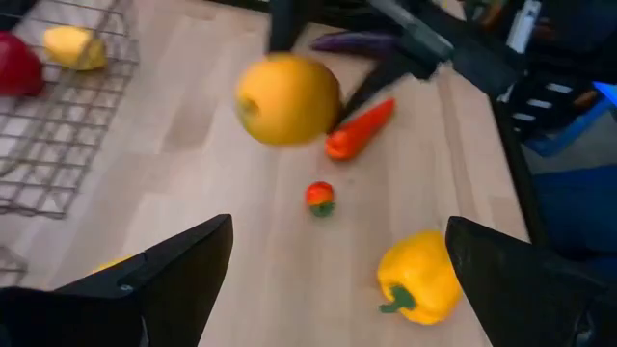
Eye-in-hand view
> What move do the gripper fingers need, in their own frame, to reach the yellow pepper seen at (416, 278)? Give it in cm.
8.2 centimeters to the right, 12.1 centimeters down and 12.9 centimeters forward
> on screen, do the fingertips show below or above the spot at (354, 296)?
above
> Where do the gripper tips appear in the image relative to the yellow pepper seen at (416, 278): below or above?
above
